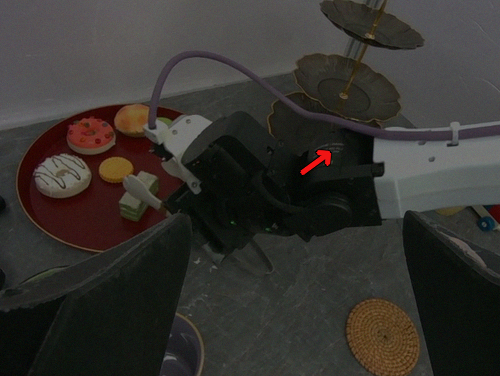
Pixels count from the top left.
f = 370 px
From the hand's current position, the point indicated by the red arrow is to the right.
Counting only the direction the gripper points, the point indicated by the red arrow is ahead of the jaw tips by 12.5 cm.
